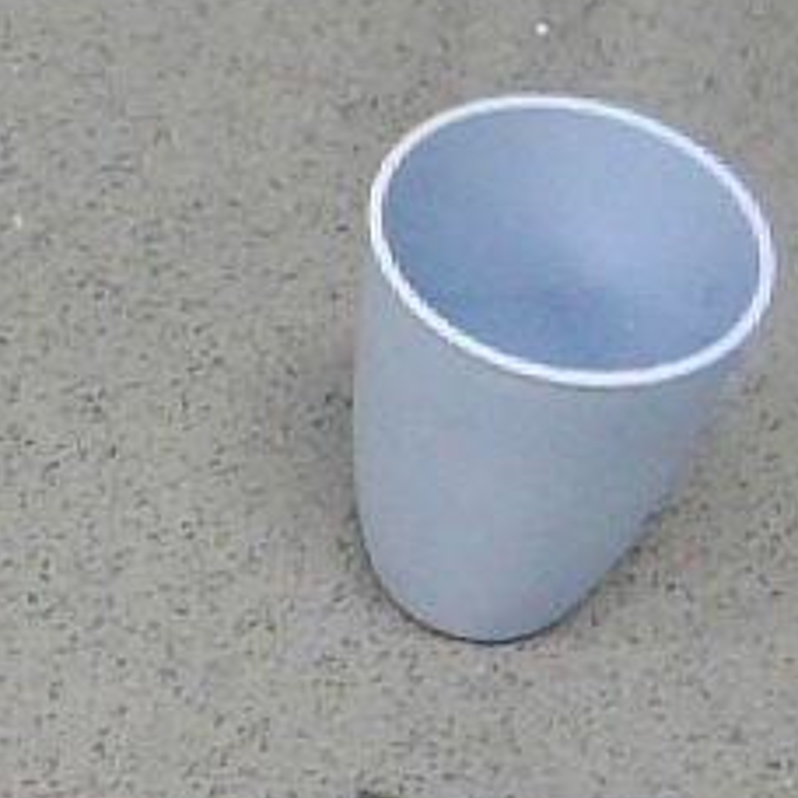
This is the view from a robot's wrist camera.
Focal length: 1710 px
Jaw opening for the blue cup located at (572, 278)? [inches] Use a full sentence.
To fit around the blue cup located at (572, 278), the fingers should spread 2.8 in.

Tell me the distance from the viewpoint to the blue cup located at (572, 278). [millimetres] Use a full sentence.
In camera coordinates, the blue cup located at (572, 278) has a depth of 379 mm.

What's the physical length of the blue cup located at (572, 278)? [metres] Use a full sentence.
The estimated length of the blue cup located at (572, 278) is 0.116 m.

